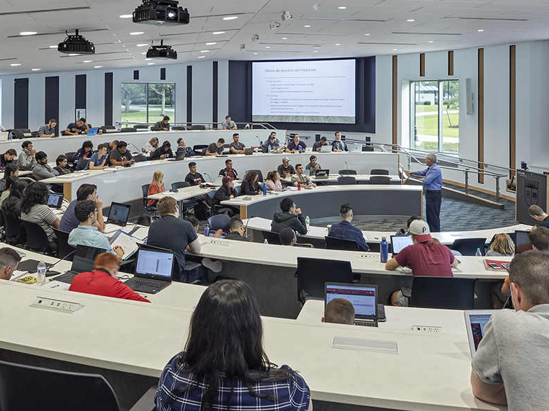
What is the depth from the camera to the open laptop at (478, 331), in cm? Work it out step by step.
Edge pixels: (500, 310), (471, 357)
Real size across the line of sight: about 23.8 cm
Apparent size = sqrt((500 - 471)^2 + (357 - 310)^2) = 55 px
Focal length: about 590 px
Distance from the camera = focal length * real size / apparent size = 590 * 23.8 / 55 = 255.3 cm
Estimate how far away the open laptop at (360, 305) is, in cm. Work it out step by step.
Edge pixels: (325, 283), (385, 320)
Real size across the line of sight: about 39.8 cm
Apparent size = sqrt((385 - 325)^2 + (320 - 283)^2) = 70 px
Distance from the camera = focal length * real size / apparent size = 590 * 39.8 / 70 = 335.5 cm
